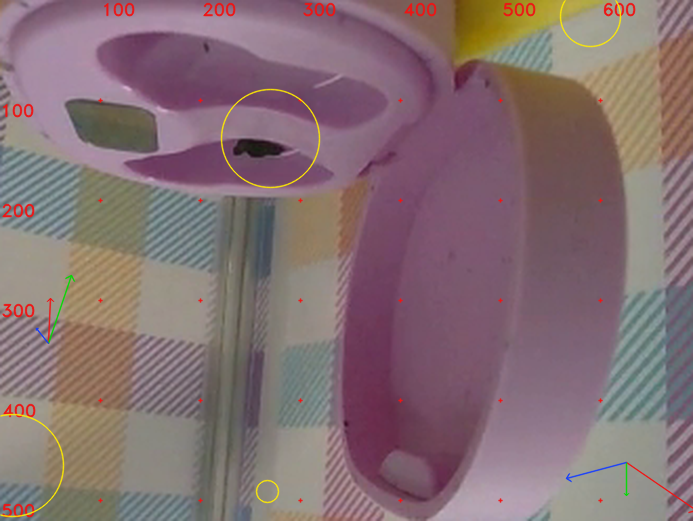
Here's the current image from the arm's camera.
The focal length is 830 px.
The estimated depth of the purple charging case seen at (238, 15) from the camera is 6.1 cm.
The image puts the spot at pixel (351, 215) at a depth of 87.0 cm.
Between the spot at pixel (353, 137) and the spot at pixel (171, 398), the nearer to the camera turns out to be the spot at pixel (353, 137).
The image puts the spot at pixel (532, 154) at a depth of 6.8 cm.
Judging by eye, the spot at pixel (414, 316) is 9.9 cm from the camera.
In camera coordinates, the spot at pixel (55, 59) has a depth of 6.8 cm.
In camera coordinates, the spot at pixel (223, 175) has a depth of 10.0 cm.
